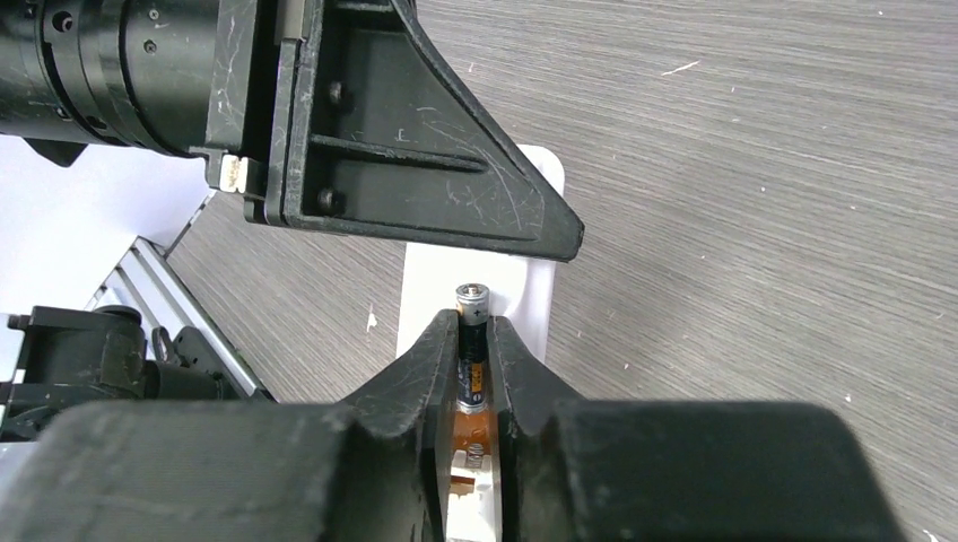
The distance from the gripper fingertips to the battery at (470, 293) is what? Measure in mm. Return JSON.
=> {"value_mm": 13}
